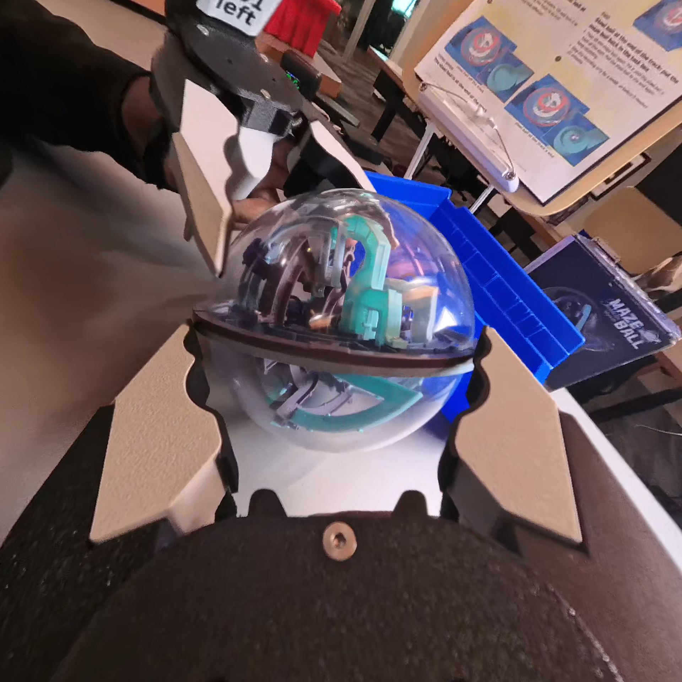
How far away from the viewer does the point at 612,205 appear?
49.48 inches

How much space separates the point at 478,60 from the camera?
0.400 m

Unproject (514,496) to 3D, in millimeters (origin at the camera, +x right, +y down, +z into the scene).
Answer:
(36, 33, 60)

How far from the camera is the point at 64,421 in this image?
156 mm

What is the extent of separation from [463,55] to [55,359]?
0.590 metres

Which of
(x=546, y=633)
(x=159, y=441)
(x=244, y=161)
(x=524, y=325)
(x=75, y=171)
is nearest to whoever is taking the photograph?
(x=546, y=633)

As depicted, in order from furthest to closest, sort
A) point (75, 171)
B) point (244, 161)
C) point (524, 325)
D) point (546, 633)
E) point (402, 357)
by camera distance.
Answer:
1. point (524, 325)
2. point (75, 171)
3. point (244, 161)
4. point (402, 357)
5. point (546, 633)

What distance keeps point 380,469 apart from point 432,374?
15.6 cm

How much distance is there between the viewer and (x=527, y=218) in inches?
52.92

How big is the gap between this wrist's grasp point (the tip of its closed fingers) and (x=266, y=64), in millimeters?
173

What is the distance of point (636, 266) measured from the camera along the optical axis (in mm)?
1267

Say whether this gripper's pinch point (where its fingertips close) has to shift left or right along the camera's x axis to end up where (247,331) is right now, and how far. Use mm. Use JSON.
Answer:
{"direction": "left", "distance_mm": 36}

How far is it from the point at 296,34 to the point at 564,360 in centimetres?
85.0

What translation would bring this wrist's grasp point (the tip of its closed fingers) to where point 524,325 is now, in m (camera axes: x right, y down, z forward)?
(0.256, -0.007, 0.248)

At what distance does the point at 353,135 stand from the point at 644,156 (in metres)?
2.340

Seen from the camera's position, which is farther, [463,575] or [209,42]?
[209,42]

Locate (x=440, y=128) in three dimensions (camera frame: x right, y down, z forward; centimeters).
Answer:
(15.0, -31.9, 42.9)

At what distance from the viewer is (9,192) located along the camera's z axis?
20.6 centimetres

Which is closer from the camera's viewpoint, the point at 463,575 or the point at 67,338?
the point at 463,575

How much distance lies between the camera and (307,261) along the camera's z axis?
0.408ft

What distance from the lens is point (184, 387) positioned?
87 millimetres

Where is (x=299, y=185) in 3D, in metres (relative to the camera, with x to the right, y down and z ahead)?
(-0.032, -0.118, 0.218)

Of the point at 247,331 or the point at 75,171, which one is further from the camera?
the point at 75,171

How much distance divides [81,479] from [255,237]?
4.28 inches

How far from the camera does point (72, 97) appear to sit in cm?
19.9

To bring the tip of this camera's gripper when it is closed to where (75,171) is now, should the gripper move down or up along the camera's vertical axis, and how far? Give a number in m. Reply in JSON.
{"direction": "up", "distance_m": 0.129}

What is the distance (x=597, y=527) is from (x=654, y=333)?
0.420 m
